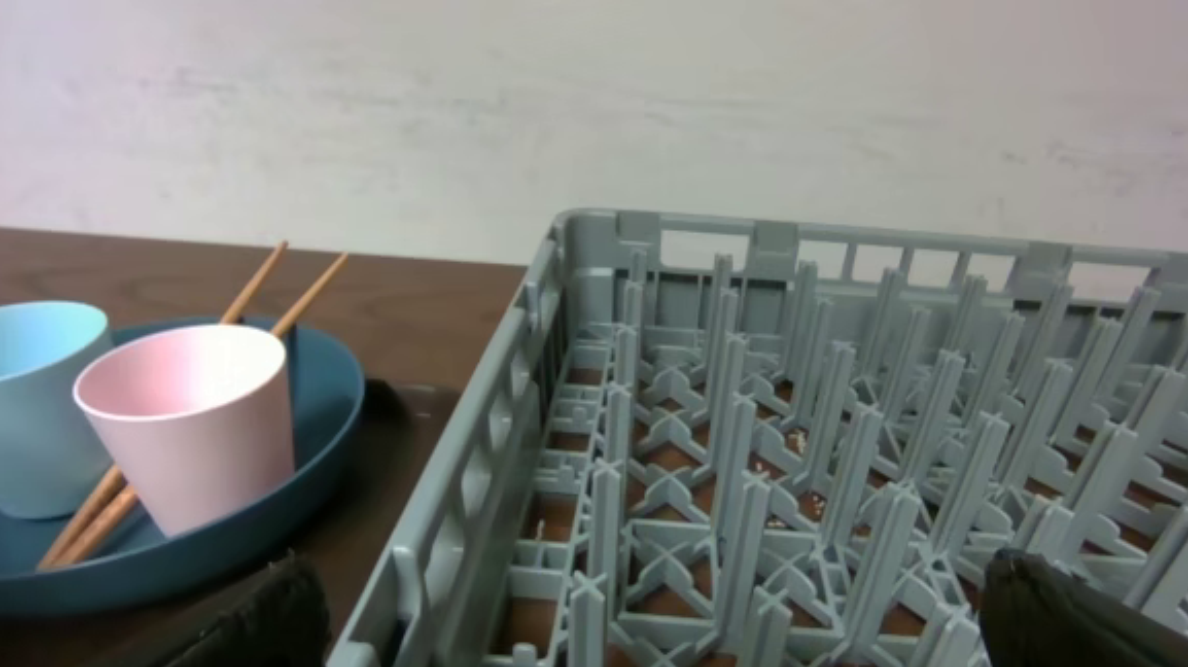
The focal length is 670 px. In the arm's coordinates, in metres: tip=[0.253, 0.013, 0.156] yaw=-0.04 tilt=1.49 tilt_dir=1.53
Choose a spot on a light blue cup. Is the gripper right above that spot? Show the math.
Light blue cup: pixel (48, 336)
Going straight down, the gripper lands: below the picture
Offset right in the picture ~ -0.279 m
Offset up in the picture ~ 0.214 m
Picture right, in the arm's axes = (cos(yaw), sin(yaw)) = (cos(-0.04), sin(-0.04)) = (0.999, -0.040)
Picture up, in the arm's axes = (-sin(yaw), cos(yaw)) = (0.040, 0.999)
Move = offset right * picture right + offset up * picture up = -0.279 * (0.999, -0.040) + 0.214 * (0.040, 0.999) = (-0.270, 0.225) m
New position = tip + move = (0.253, 0.013) + (-0.270, 0.225) = (-0.017, 0.238) m
Length of the move = sqrt((-0.270)**2 + 0.225**2) = 0.351 m
Lined up (within 0.02 m)? 0.351 >= 0.02, so no
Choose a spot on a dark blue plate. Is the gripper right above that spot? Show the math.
Dark blue plate: pixel (147, 567)
Going straight down, the gripper lands: below the picture
Offset right in the picture ~ -0.183 m
Offset up in the picture ~ 0.115 m
Picture right, in the arm's axes = (cos(yaw), sin(yaw)) = (cos(-0.04), sin(-0.04)) = (0.999, -0.040)
Picture up, in the arm's axes = (-sin(yaw), cos(yaw)) = (0.040, 0.999)
Move = offset right * picture right + offset up * picture up = -0.183 * (0.999, -0.040) + 0.115 * (0.040, 0.999) = (-0.178, 0.122) m
New position = tip + move = (0.253, 0.013) + (-0.178, 0.122) = (0.075, 0.135) m
Length of the move = sqrt((-0.178)**2 + 0.122**2) = 0.216 m
Lined up (within 0.02 m)? 0.216 >= 0.02, so no
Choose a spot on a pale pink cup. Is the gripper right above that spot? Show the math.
Pale pink cup: pixel (180, 394)
Going straight down, the gripper lands: below the picture
Offset right in the picture ~ -0.208 m
Offset up in the picture ~ 0.192 m
Picture right, in the arm's axes = (cos(yaw), sin(yaw)) = (cos(-0.04), sin(-0.04)) = (0.999, -0.040)
Picture up, in the arm's axes = (-sin(yaw), cos(yaw)) = (0.040, 0.999)
Move = offset right * picture right + offset up * picture up = -0.208 * (0.999, -0.040) + 0.192 * (0.040, 0.999) = (-0.200, 0.200) m
New position = tip + move = (0.253, 0.013) + (-0.200, 0.200) = (0.053, 0.213) m
Length of the move = sqrt((-0.200)**2 + 0.200**2) = 0.283 m
Lined up (within 0.02 m)? 0.283 >= 0.02, so no
